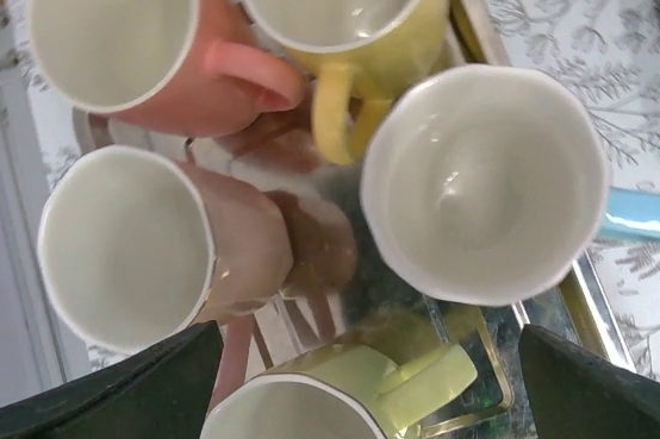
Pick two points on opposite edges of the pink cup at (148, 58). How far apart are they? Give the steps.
Real size ~ 10.6 cm
Edge pixels: (35, 58), (279, 58)
Apparent size = 279 - 35 = 244 px
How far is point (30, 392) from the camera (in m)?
0.402
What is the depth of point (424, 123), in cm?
18.5
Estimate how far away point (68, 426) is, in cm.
7.7
